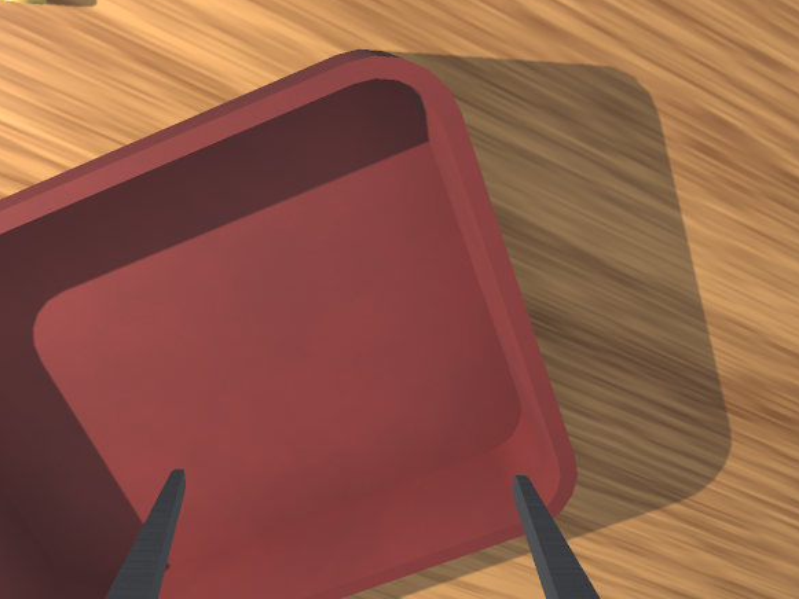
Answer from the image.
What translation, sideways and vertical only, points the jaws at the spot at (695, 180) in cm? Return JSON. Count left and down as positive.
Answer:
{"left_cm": -14.5, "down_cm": -1.9}
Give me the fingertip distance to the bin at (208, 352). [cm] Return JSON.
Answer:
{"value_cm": 15.1}
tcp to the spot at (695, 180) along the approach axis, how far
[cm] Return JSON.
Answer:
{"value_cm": 15.2}
